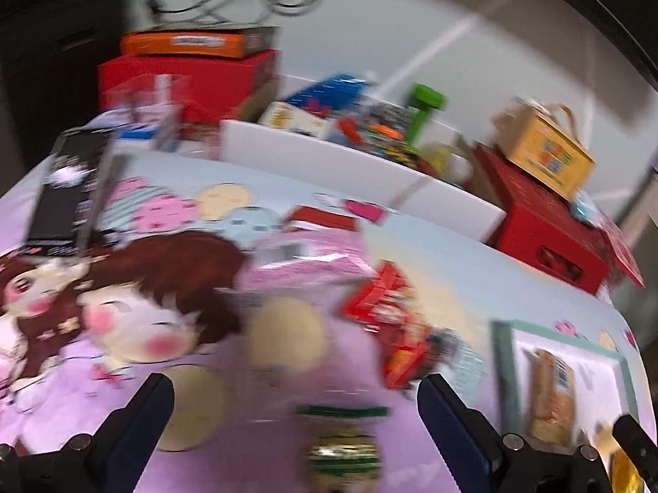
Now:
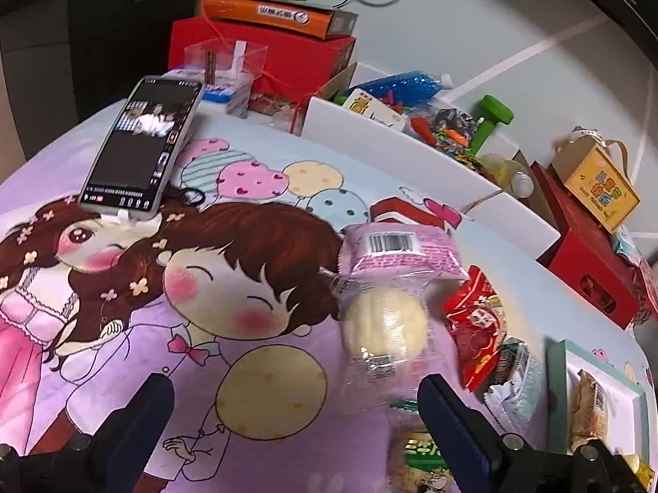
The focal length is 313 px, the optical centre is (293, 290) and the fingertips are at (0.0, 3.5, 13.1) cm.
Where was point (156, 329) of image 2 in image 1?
[84, 360]
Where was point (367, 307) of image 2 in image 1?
[267, 319]
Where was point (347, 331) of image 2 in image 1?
[250, 345]
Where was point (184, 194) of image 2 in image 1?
[102, 236]
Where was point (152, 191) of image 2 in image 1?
[76, 238]
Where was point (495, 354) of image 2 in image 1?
[420, 348]
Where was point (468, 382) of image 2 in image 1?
[392, 381]
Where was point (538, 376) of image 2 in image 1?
[478, 364]
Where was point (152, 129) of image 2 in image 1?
[65, 181]
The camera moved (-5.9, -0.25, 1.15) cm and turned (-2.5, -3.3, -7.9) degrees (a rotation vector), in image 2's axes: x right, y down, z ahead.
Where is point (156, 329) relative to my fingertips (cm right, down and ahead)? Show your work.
Match in image 1: (84, 360)
Lens distortion: too large to triangulate
Estimated depth ≈ 18.2 cm
Right of the camera ≈ -8.6 cm
Down from the camera ≈ 2.4 cm
Offset = (right, down, depth) − fingertips = (-8.6, 2.4, 18.2) − (0.0, 3.5, 13.1) = (-8.6, -1.1, 5.1) cm
If I closed now, would that point be between the fingertips? no
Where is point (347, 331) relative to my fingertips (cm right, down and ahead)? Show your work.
Match in image 1: (250, 345)
Lens distortion: small
Corrected for the turn = (250, 345) rotated by (2.5, 3.3, 7.9) degrees = (262, 326)
Shift in x = 262 − 347 = -85 px
Pixels from centre = 262 − 293 = -31 px
Depth = (focal length × move right − pixels from centre × move ahead) / shift = (313 × (-5.9) − (-31) × 1.15) / (-85) = (-1846.7 − (-35.65)) / (-85) = -1811.05 / (-85) = 21.3 cm
Right of the camera = (x − centre x) × depth / focal length = (347 − 293) × 21.3 / 313 = 3.7 cm
Down from the camera = (y − centre y) × depth / focal length = (331 − 290) × 21.3 / 313 = 2.8 cm
Offset = (right, down, depth) − fingertips = (3.7, 2.8, 21.3) − (0.0, 3.5, 13.1) = (3.7, -0.7, 8.2) cm
If I closed now, would that point be between the fingertips? no
